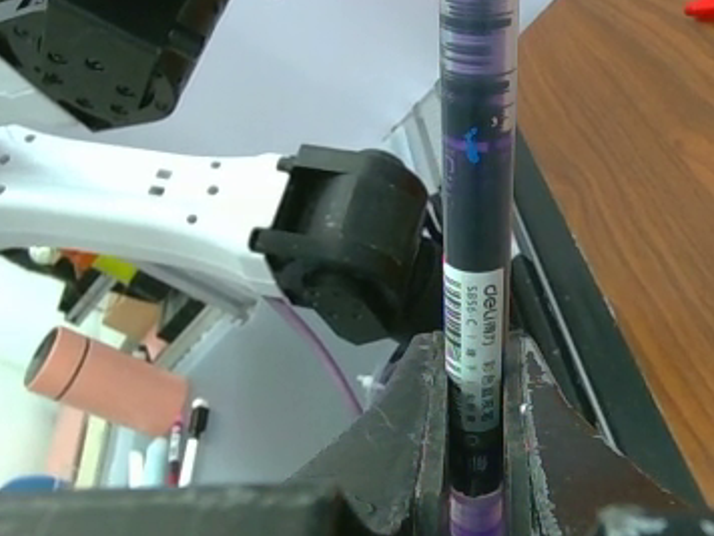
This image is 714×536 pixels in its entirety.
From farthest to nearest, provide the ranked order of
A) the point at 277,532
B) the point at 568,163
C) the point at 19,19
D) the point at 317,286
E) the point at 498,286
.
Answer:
the point at 568,163, the point at 317,286, the point at 19,19, the point at 498,286, the point at 277,532

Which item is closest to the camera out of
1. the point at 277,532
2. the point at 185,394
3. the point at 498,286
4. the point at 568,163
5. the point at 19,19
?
the point at 277,532

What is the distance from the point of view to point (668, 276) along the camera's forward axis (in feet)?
1.27

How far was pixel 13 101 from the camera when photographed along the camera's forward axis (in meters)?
0.34

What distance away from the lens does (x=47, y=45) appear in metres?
0.28

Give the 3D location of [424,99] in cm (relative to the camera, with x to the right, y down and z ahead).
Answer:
(6.1, -15.2, 71.0)

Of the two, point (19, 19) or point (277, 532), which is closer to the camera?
point (277, 532)

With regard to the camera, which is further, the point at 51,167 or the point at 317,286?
the point at 51,167

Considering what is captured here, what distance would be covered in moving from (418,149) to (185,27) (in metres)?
0.41

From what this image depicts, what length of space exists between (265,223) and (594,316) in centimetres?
18.1

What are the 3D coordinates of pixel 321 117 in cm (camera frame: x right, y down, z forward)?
(-3.0, -13.4, 71.6)

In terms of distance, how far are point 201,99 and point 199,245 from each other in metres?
0.31

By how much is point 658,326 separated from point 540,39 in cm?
31.4

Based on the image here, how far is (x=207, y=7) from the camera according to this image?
0.978 ft

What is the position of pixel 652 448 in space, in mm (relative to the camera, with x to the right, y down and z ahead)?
(136, 84, 348)

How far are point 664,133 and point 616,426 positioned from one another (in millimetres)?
178

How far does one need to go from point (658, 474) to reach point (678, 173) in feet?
0.56

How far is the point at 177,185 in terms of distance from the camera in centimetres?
42.7

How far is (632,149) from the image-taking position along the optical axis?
0.46 metres

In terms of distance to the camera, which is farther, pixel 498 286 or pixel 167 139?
pixel 167 139

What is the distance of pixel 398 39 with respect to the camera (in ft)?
2.20

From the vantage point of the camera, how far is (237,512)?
3.5 cm

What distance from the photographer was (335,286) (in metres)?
0.39
